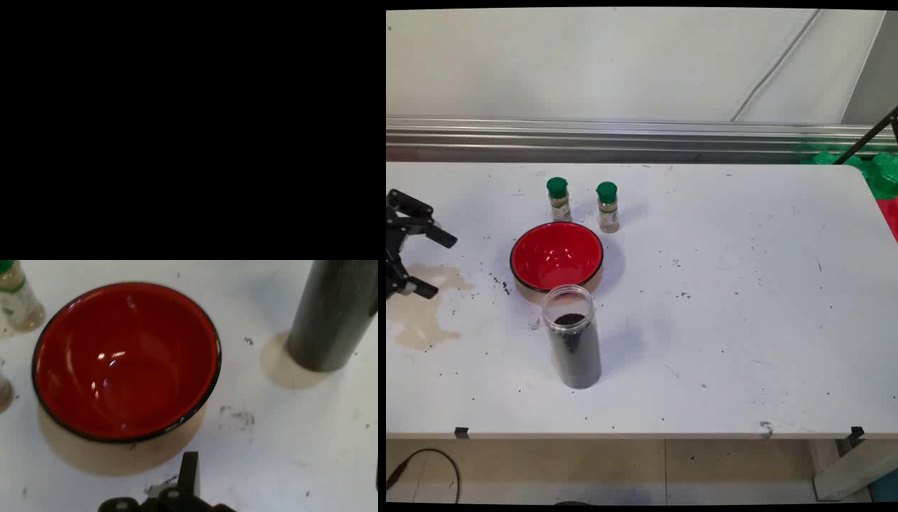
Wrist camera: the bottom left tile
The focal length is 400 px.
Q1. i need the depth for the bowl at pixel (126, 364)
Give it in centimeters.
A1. About 39 cm.

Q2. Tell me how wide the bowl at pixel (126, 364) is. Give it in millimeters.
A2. Around 154 mm across.

